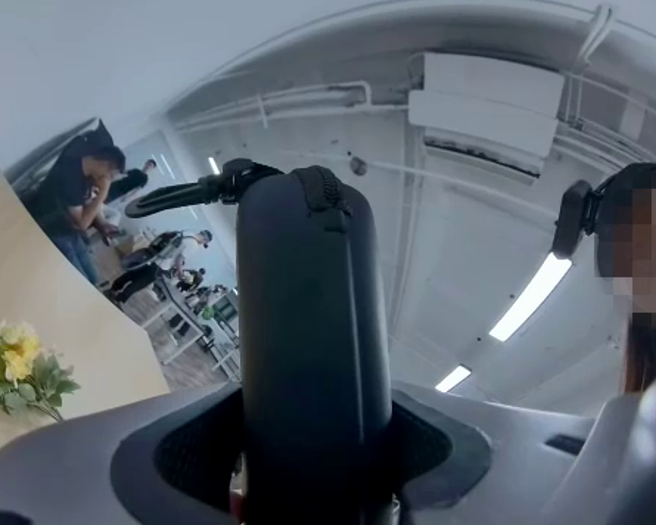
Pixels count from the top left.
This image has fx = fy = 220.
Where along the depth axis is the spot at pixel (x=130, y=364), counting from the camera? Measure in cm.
~50 centimetres
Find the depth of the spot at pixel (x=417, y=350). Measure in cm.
~381 centimetres
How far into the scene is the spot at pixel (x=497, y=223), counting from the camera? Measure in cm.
~197 centimetres
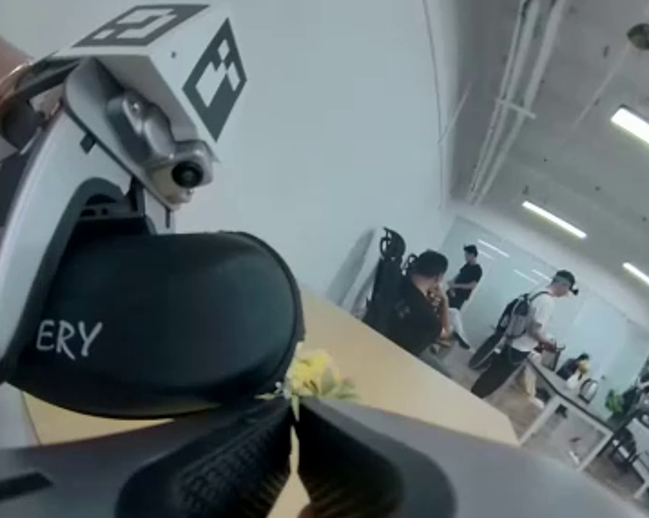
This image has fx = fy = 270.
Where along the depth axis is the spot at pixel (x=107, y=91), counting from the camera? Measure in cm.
~10 centimetres
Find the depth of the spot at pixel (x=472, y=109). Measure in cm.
~266 centimetres
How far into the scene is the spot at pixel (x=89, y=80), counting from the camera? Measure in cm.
~9 centimetres
